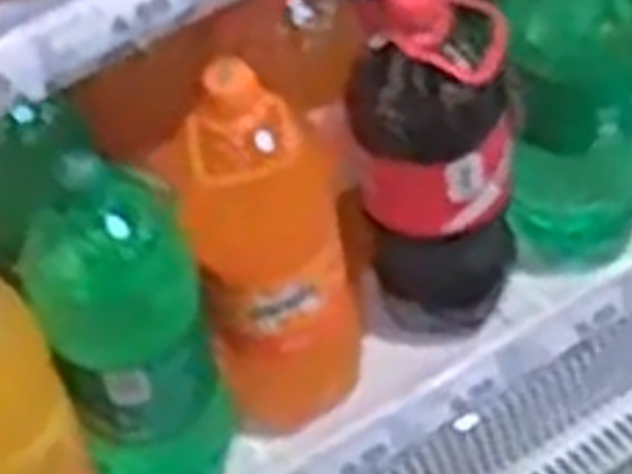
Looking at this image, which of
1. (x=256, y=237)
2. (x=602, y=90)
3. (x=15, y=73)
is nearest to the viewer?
(x=15, y=73)

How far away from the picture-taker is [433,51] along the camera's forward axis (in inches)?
42.24

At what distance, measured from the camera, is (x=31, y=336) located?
1.062m

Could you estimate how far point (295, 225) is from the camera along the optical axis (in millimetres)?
1120

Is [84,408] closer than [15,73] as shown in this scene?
No

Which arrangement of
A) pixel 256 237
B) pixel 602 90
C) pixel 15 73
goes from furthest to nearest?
1. pixel 602 90
2. pixel 256 237
3. pixel 15 73

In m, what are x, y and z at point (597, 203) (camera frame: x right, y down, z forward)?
(0.198, -0.023, 1.269)

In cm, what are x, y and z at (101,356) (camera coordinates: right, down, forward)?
(-12.6, 7.0, 107.1)

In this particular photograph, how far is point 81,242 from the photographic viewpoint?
104.1 cm

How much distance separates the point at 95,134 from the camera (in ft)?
3.678

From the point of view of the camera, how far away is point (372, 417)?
1.251 metres

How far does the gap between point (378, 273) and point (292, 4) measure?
207mm

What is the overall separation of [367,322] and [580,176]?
18.0 centimetres

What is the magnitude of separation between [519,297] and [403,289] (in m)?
0.092

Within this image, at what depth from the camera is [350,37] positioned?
3.762ft

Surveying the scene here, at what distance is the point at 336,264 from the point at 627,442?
1.021 feet

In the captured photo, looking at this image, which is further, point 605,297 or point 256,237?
point 605,297

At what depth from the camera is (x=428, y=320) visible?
1266mm

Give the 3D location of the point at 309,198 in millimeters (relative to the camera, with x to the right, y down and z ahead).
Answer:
(-4, -24, 1114)

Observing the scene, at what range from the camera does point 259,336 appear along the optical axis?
1.166 m

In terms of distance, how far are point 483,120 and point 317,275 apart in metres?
0.145

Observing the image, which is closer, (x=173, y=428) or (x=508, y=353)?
(x=173, y=428)

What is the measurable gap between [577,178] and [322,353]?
0.219 meters
